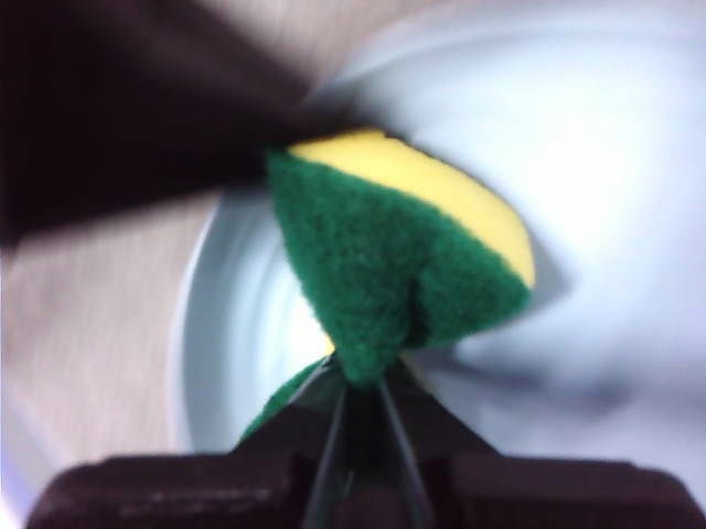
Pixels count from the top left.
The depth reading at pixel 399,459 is 3.3 inches.
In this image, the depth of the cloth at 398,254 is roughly 5.4 inches.
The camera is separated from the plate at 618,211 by 6.8 inches.
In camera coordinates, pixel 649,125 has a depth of 6.4 inches.
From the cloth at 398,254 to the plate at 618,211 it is 3.4 inches.
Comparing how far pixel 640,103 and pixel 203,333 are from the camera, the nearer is pixel 640,103.
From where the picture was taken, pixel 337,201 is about 5.4 inches away.
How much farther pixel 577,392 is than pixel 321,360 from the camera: 1.8 inches.
